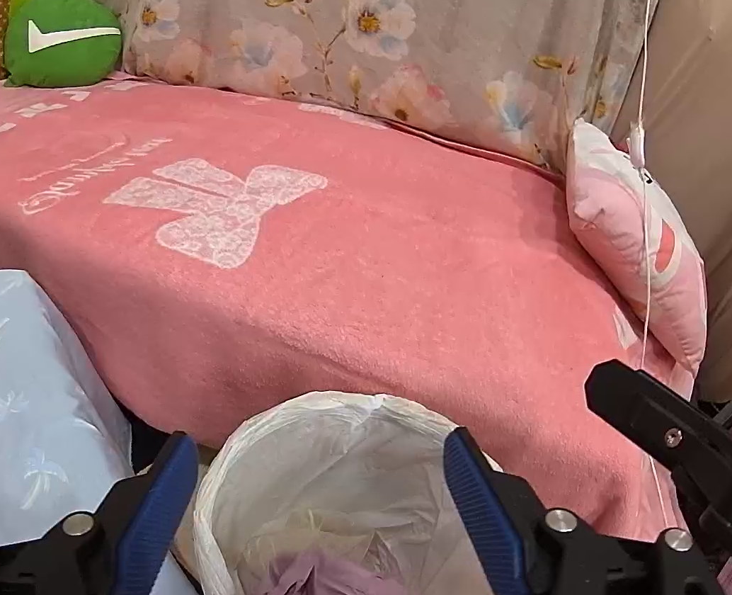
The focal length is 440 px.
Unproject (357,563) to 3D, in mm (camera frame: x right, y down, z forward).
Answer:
(-3, 277, 396)

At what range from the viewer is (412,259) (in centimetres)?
50.4

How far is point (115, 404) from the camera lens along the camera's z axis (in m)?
0.471

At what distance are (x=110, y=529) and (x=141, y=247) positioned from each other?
38.7 centimetres

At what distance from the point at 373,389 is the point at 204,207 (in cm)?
29.4

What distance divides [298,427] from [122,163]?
46.8cm

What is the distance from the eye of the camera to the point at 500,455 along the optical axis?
1.209 feet

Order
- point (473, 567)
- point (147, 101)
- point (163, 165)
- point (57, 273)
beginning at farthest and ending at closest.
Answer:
1. point (147, 101)
2. point (163, 165)
3. point (57, 273)
4. point (473, 567)

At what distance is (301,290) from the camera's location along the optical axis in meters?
0.412

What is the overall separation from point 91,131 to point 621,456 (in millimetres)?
903

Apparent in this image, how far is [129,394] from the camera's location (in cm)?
47.2

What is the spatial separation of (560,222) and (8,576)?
0.795 m

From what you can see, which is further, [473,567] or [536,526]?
[473,567]

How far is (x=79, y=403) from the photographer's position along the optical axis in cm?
29.6

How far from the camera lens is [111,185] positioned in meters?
0.480

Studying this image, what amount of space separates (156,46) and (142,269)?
875 millimetres

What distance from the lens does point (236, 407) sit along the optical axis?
0.432m

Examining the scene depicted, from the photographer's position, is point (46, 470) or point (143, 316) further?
point (143, 316)

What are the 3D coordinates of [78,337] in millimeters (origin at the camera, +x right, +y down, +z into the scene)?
(-332, 43, 424)

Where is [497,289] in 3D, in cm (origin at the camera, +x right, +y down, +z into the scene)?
(15.5, -1.1, 49.7)

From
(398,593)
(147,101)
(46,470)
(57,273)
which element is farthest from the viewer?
(147,101)

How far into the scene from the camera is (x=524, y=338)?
44.0 centimetres

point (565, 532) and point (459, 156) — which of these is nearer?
point (565, 532)
